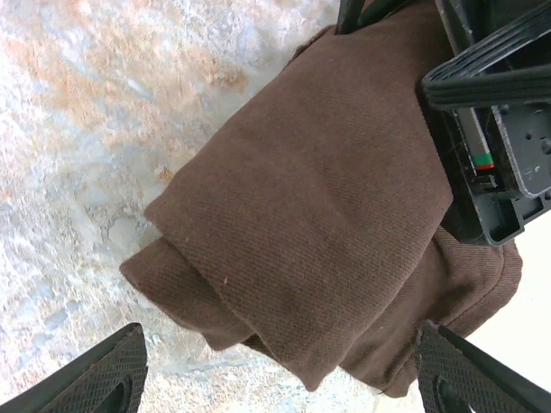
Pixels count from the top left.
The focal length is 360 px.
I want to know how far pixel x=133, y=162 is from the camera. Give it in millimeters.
Its depth is about 156 mm.

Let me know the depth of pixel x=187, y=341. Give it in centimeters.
Maybe 17 cm.

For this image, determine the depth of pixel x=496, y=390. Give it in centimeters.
Maybe 6 cm.

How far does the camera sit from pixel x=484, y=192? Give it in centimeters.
Approximately 13 cm.

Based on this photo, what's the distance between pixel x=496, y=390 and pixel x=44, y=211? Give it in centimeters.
I'd say 15 cm.

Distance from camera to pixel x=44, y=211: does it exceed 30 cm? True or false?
false

